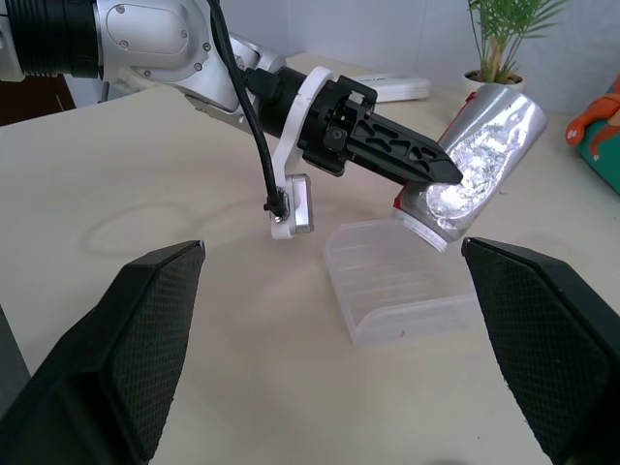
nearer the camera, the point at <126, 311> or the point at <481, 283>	point at <126, 311>
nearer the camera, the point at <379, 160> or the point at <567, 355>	point at <567, 355>
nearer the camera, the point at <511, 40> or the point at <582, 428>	point at <582, 428>
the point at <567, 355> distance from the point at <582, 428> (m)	0.011
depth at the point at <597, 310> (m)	0.064
